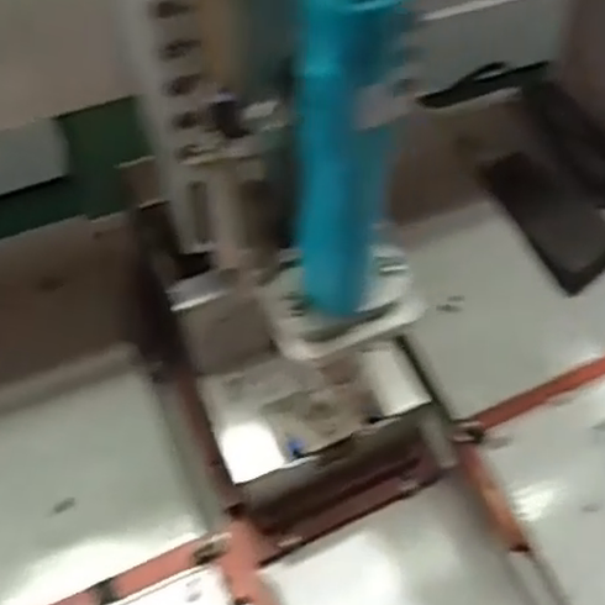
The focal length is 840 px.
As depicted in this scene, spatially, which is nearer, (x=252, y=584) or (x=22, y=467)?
(x=252, y=584)

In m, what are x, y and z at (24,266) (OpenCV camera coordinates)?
(-0.204, -0.028, 0.646)

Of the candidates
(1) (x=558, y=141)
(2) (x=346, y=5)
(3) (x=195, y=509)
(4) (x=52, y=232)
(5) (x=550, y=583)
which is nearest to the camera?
(2) (x=346, y=5)

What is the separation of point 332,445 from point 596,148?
1.224ft

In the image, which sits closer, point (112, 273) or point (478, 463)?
point (478, 463)

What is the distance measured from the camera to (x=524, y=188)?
0.678 metres

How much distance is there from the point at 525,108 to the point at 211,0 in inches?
21.21

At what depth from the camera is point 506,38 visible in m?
0.965

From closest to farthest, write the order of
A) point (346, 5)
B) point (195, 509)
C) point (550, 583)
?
point (346, 5) < point (550, 583) < point (195, 509)

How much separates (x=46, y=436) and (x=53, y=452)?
0.012 meters

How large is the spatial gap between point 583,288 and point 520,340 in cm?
7.5

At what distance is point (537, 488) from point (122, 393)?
278 mm

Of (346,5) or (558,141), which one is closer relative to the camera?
(346,5)

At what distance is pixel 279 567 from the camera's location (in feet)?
1.839

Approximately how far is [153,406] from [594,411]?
0.291 meters

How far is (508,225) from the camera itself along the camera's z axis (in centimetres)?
66.4

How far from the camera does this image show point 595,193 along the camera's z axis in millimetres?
698

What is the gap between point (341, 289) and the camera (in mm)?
362

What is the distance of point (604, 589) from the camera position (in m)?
0.484

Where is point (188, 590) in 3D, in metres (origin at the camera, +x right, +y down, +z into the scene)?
(-0.062, 0.159, 0.490)

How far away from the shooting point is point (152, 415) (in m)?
0.576

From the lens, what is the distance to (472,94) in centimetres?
75.6

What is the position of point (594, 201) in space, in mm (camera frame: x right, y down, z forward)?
(248, -85, 694)
